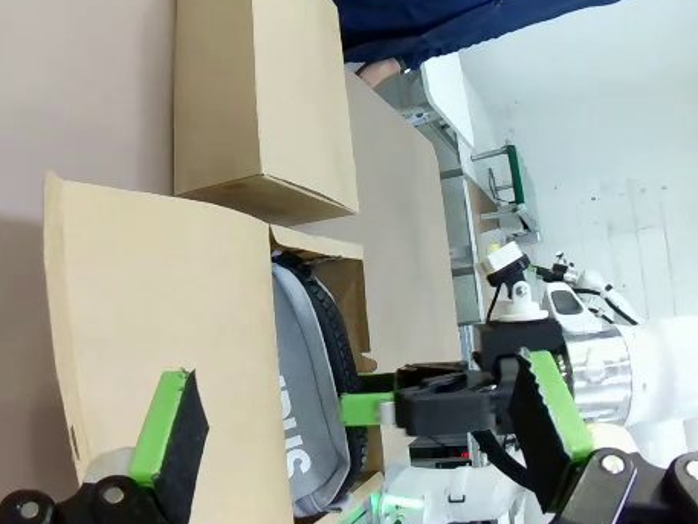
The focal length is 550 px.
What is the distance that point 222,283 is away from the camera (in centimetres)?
32.1

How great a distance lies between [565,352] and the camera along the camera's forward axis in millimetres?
404

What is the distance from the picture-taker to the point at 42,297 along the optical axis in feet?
0.970

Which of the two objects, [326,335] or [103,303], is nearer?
[103,303]

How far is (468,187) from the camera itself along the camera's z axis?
2169mm

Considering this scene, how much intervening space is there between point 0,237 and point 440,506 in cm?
96.7

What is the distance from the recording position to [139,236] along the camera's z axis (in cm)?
25.8

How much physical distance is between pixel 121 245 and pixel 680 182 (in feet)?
12.233

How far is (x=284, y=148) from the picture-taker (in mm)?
425

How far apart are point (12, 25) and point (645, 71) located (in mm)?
3659

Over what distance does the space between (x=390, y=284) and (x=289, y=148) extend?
1.507 feet

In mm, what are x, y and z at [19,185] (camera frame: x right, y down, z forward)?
(-196, -44, 287)

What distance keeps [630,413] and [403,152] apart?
2.392 ft

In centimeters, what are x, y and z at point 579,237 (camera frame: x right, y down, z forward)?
(150.6, -14.7, 340.9)

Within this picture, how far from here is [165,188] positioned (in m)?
0.411

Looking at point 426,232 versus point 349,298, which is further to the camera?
point 426,232

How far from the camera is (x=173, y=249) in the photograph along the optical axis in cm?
28.1

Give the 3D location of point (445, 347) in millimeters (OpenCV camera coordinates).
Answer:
(195, 174, 1103)

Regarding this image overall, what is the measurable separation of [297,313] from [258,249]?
7.1 cm

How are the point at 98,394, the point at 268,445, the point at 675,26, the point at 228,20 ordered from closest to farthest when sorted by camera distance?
the point at 98,394 → the point at 268,445 → the point at 228,20 → the point at 675,26

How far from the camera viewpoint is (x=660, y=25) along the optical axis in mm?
2643

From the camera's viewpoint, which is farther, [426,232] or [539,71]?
[539,71]

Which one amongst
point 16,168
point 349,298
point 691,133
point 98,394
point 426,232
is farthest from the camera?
point 691,133
